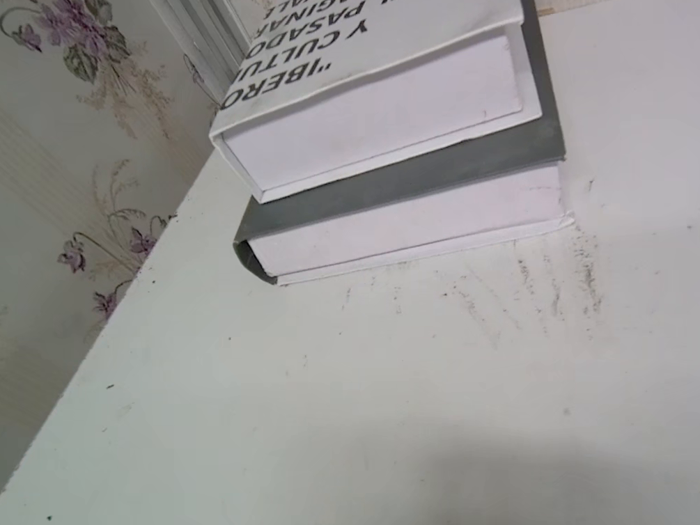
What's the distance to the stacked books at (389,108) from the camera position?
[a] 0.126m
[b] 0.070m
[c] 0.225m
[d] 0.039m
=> [c]
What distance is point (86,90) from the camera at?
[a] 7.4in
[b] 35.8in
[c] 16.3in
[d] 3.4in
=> [c]
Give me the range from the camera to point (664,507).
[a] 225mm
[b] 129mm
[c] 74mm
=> [b]
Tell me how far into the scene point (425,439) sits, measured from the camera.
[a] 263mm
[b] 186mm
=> [b]
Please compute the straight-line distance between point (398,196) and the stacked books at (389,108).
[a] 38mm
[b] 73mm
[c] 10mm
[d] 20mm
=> [a]
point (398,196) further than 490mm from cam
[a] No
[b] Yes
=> [a]
